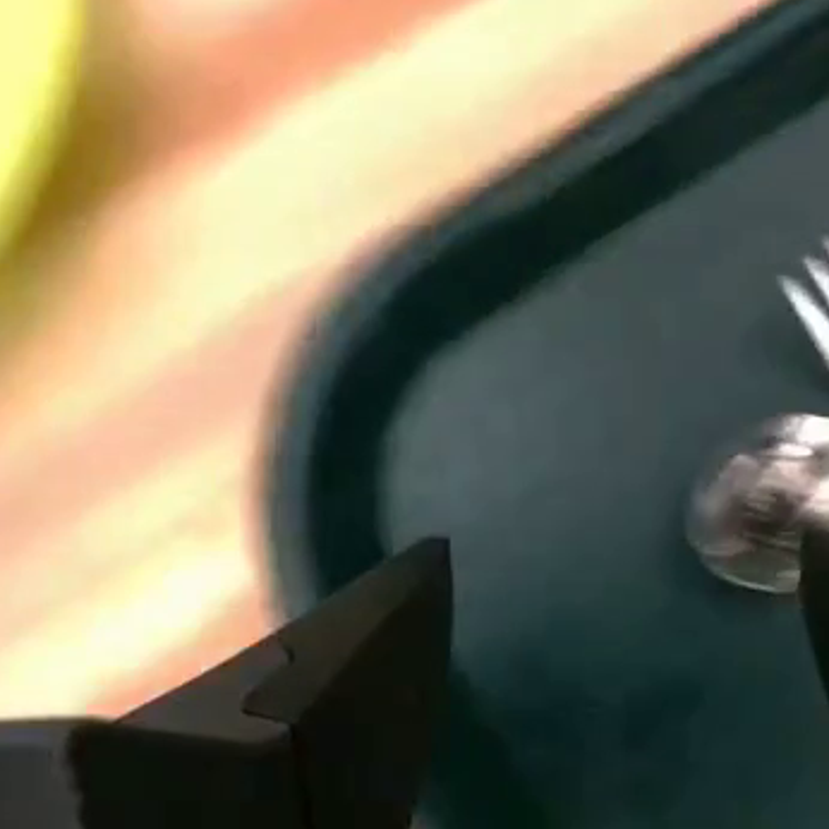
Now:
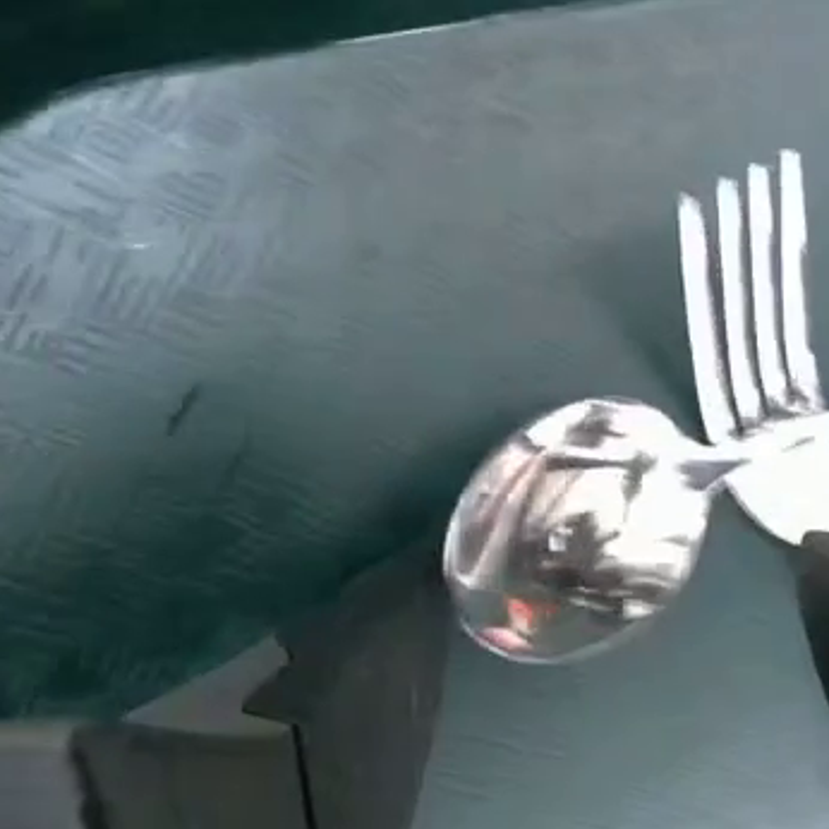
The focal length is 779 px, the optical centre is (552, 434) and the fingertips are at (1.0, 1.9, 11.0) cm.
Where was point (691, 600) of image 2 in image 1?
out of view
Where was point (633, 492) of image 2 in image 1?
[819, 473]
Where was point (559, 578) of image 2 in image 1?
[765, 527]
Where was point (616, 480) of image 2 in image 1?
[804, 467]
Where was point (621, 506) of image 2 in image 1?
[813, 483]
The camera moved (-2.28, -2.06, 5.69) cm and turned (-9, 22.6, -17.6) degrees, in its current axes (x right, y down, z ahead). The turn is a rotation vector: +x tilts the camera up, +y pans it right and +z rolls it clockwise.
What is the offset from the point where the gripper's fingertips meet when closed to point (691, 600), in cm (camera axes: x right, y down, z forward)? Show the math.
In image 1: out of view, so can't triangulate
Estimated depth ~ 13.2 cm
Right of the camera = (x - centre x) * depth / focal length = (691 - 552) * 13.2 / 779 = 2.4 cm
Down from the camera = (y - centre y) * depth / focal length = (600 - 434) * 13.2 / 779 = 2.8 cm
Offset = (right, down, depth) - fingertips = (2.4, 2.8, 13.2) - (1.0, 1.9, 11.0) = (1.4, 0.9, 2.2) cm
Is that point where the fingertips would close? no
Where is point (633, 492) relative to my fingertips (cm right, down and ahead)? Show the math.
In image 1: (819, 473)
Lens distortion: small
Corrected for the turn = (819, 473) rotated by (9, -22.6, 17.6) degrees = (501, 381)
Shift in x = 501 - 633 = -132 px
Pixels from centre = 501 - 552 = -51 px
Depth = (focal length * move right - pixels from centre * move ahead) / shift = (779 * (-2.28) - (-51) * 5.69) / (-132) = (-1776.12 - (-290.19)) / (-132) = -1485.93 / (-132) = 11.3 cm
Right of the camera = (x - centre x) * depth / focal length = (633 - 552) * 11.3 / 779 = 1.2 cm
Down from the camera = (y - centre y) * depth / focal length = (492 - 434) * 11.3 / 779 = 0.8 cm
Offset = (right, down, depth) - fingertips = (1.2, 0.8, 11.3) - (1.0, 1.9, 11.0) = (0.2, -1.1, 0.3) cm
Is that point where the fingertips would close? maybe
